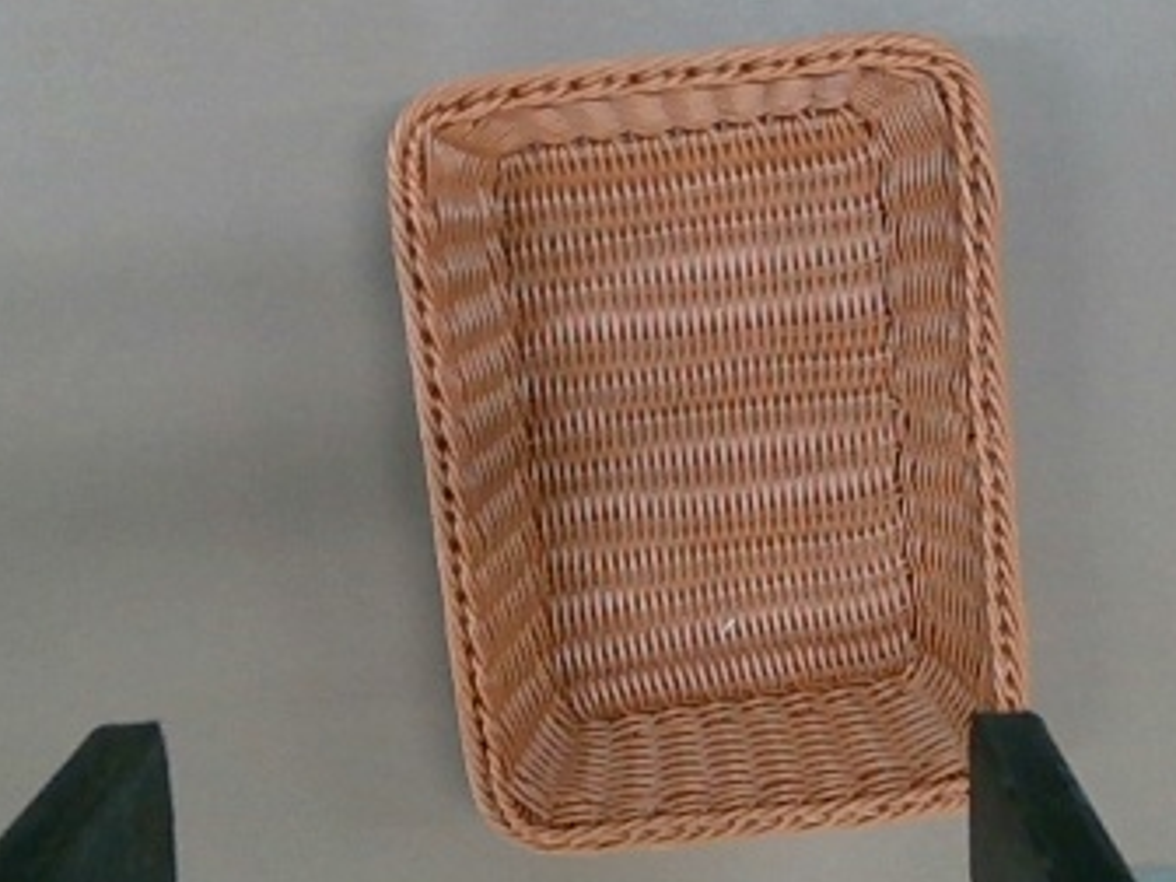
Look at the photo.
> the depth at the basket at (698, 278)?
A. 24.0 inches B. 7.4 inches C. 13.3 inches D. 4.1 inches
A. 24.0 inches
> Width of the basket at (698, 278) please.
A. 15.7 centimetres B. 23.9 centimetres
B. 23.9 centimetres
